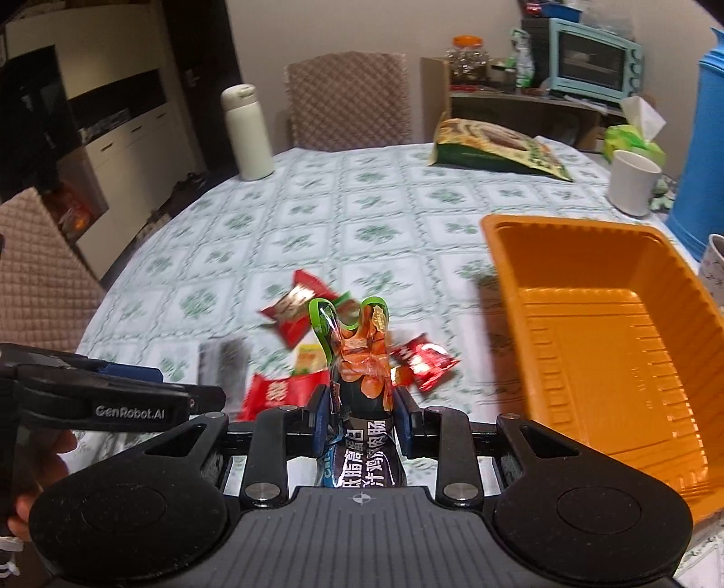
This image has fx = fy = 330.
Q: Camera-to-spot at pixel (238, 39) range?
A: 0.966 m
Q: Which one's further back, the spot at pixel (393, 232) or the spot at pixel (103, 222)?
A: the spot at pixel (103, 222)
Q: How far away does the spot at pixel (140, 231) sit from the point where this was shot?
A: 2.004 m
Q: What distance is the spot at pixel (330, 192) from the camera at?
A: 0.482 m
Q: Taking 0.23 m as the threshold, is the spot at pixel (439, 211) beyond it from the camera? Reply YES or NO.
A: YES
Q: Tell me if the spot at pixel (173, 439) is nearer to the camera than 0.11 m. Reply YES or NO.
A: YES
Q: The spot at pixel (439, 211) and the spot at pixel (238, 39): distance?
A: 1.277 m
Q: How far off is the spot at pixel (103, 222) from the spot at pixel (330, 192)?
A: 2.032 m
